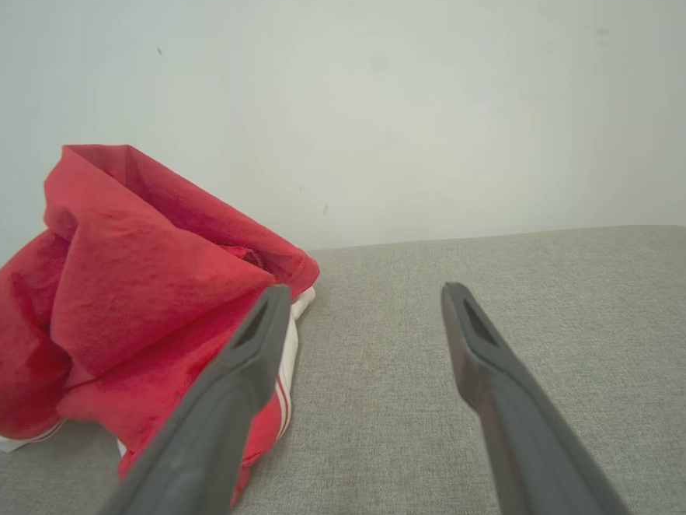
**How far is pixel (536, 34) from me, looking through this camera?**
Roughly 477 millimetres

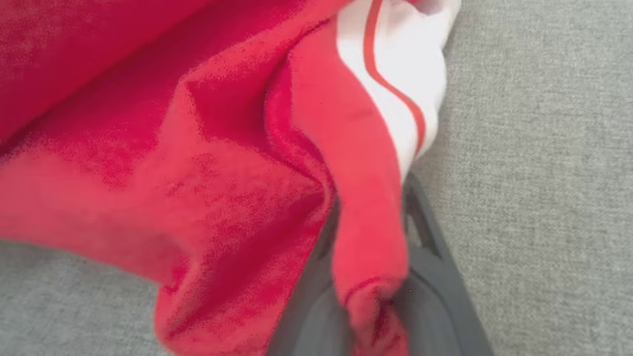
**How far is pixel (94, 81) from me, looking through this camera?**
Roughly 119 millimetres

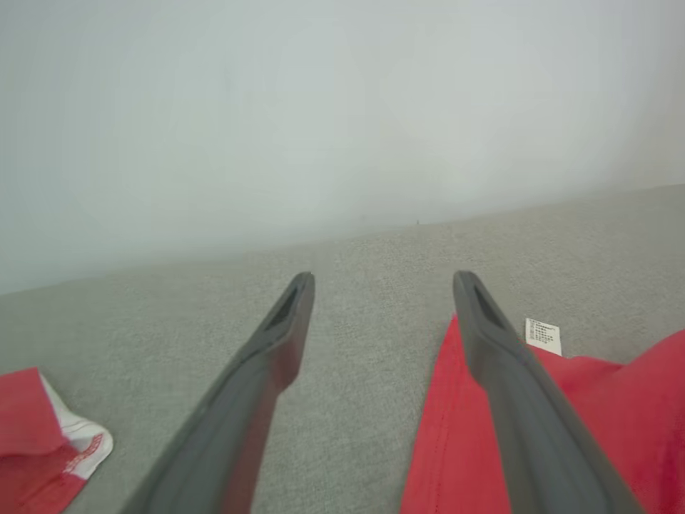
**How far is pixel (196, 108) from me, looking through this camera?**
Roughly 405 millimetres

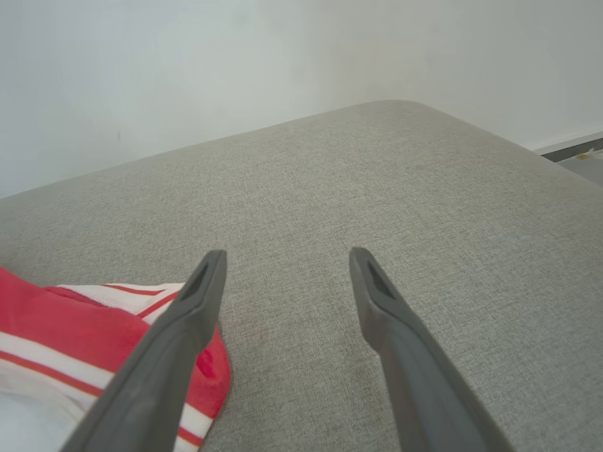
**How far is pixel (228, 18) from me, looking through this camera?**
Roughly 512 millimetres

